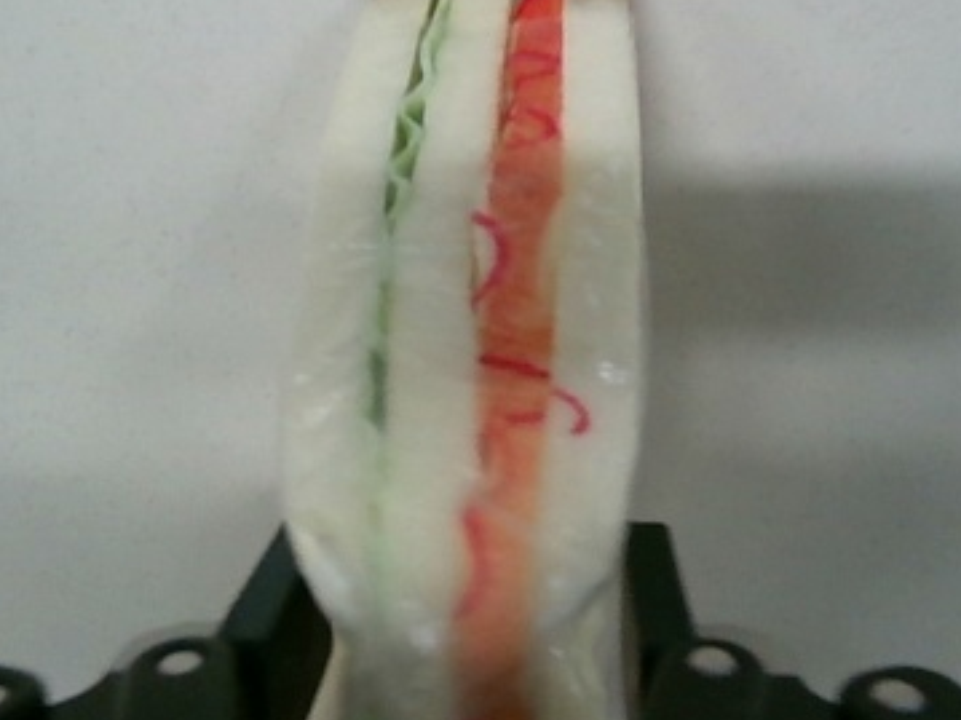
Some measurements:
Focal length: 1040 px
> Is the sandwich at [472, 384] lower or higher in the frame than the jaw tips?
higher
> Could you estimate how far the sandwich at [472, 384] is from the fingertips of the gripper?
approximately 4.6 centimetres
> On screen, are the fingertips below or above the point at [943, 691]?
above
